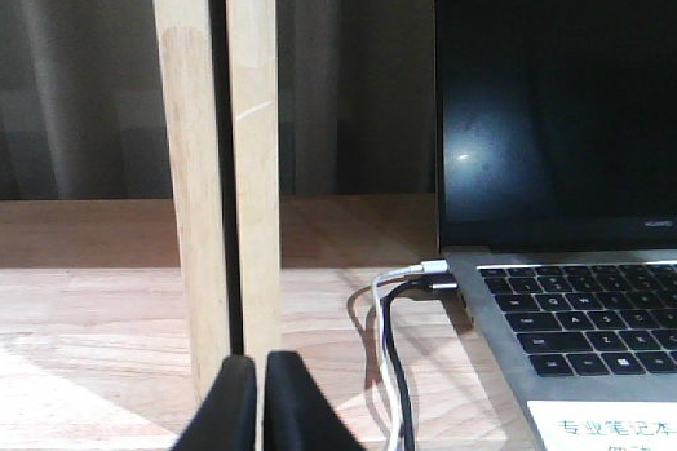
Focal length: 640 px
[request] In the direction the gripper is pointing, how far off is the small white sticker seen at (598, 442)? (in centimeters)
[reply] 14.4 centimeters more.
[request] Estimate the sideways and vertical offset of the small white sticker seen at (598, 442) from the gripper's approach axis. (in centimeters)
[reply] Move 16.1 centimeters right and 12.9 centimeters down.
